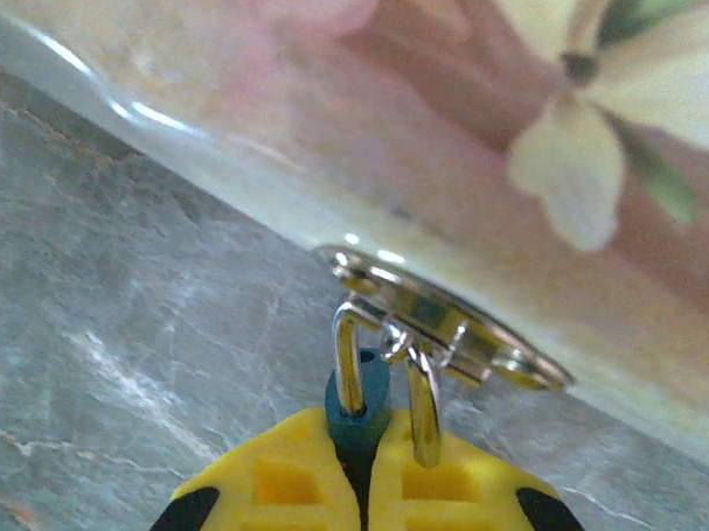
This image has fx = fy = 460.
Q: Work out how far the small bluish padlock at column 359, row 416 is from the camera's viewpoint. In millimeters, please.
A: around 79 millimeters
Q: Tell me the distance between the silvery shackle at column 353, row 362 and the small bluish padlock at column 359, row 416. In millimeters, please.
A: around 11 millimeters
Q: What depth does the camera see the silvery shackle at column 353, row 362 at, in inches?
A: around 3.0 inches
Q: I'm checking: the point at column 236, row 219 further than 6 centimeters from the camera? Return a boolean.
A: true
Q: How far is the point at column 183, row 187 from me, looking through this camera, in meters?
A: around 0.117 meters
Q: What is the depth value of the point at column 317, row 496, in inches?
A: around 2.6 inches
